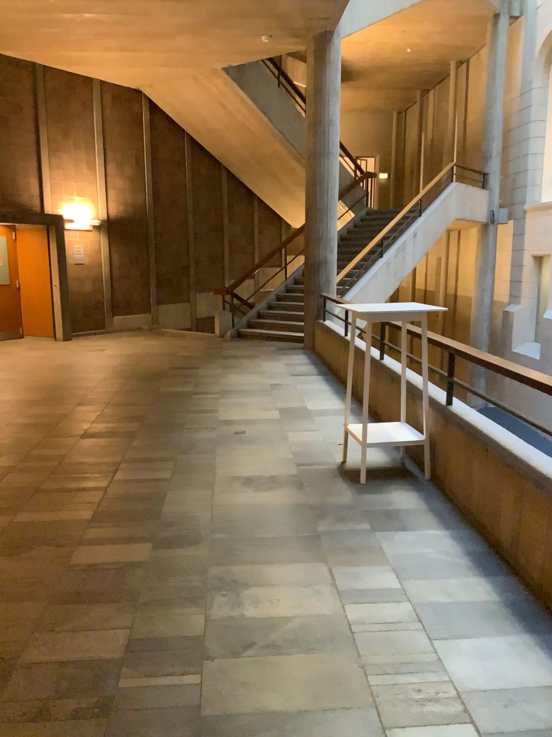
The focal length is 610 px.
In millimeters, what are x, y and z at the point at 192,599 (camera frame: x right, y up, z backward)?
(-368, -1066, -2742)

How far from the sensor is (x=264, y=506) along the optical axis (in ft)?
12.3

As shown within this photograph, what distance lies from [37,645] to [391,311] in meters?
2.75

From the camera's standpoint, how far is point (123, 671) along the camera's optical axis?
7.42 feet

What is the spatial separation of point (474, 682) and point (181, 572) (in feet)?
4.60

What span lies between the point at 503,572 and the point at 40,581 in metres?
2.22

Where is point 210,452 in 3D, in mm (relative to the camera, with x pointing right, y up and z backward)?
(-500, -704, -4715)

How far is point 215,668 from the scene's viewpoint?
228 centimetres

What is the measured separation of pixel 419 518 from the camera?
359 cm

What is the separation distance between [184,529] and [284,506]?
65cm

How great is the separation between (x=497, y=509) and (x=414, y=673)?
4.06 feet

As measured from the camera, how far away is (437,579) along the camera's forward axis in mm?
2918

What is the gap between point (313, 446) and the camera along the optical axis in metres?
4.86

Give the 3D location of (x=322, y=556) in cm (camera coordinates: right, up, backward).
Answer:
(24, -100, -314)

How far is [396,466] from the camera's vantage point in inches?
173

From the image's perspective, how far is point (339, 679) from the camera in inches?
87.0

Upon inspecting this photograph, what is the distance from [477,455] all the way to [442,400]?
72cm

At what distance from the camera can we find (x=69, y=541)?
3.28 m
